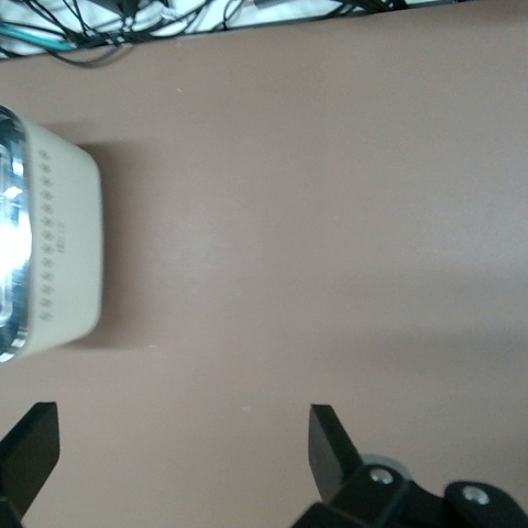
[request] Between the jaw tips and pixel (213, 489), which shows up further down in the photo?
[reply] pixel (213, 489)
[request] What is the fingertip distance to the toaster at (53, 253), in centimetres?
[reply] 30.9 centimetres
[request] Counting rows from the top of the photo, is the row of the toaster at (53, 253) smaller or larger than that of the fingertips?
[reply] smaller
